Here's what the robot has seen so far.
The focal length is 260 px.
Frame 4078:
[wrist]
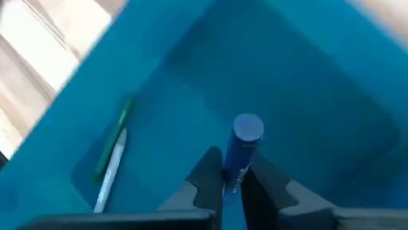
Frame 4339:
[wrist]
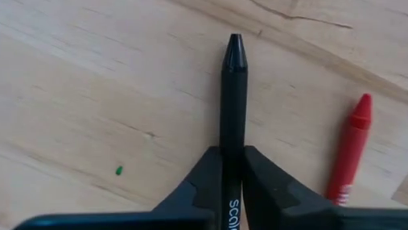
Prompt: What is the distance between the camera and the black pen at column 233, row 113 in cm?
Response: 9.3

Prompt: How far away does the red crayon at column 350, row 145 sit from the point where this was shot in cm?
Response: 10.0

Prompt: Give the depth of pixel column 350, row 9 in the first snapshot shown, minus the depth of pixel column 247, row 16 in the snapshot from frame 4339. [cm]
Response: 8.2

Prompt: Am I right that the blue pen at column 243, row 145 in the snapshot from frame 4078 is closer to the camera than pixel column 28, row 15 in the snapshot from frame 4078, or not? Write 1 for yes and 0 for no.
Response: 1

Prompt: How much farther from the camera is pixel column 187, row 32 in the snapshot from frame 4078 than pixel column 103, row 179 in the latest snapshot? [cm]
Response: 9.5

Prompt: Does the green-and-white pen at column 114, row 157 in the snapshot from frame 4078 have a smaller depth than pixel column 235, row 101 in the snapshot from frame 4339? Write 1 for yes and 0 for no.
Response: 0

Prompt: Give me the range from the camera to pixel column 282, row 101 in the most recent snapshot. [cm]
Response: 9.9

